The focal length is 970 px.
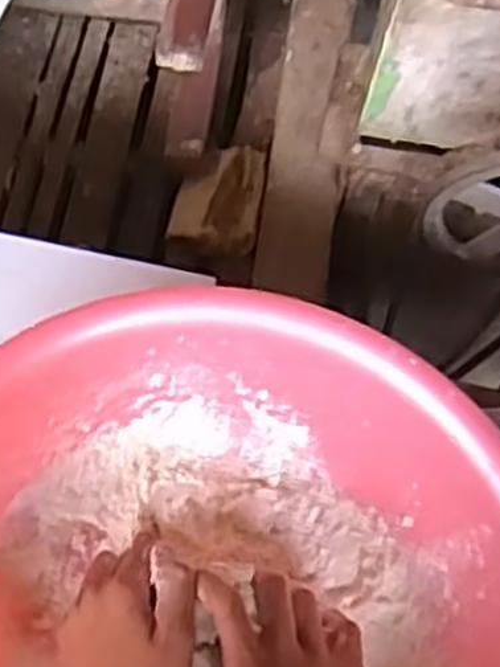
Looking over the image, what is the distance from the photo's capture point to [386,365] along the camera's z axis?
625 mm

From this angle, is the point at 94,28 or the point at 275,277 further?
the point at 94,28

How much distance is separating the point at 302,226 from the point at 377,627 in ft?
1.687

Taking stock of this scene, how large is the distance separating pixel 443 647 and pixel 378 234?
0.585m

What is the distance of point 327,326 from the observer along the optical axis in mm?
630

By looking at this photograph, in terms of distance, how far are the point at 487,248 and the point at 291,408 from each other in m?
0.440

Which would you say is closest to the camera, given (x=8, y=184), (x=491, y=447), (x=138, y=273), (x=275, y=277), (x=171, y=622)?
(x=171, y=622)

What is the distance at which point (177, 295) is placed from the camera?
25.01 inches

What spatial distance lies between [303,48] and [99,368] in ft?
2.197

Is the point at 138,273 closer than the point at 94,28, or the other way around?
the point at 138,273

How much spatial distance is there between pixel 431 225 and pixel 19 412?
518 mm

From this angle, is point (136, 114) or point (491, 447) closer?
point (491, 447)

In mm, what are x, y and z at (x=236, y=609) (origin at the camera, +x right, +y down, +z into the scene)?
(-9, 156, 556)

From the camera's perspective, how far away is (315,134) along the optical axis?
1.084m

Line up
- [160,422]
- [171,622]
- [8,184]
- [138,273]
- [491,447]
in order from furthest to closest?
1. [8,184]
2. [138,273]
3. [160,422]
4. [491,447]
5. [171,622]

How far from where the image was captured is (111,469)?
679 millimetres

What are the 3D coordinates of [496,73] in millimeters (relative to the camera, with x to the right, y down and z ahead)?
(231, -247, 953)

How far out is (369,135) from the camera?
1.039 m

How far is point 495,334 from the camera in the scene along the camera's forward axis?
3.969 feet

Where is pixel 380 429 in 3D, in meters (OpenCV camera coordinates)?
(0.083, 0.062, 0.646)

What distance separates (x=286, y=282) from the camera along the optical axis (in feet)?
3.462

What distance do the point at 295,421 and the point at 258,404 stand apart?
2.8cm

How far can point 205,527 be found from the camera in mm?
670
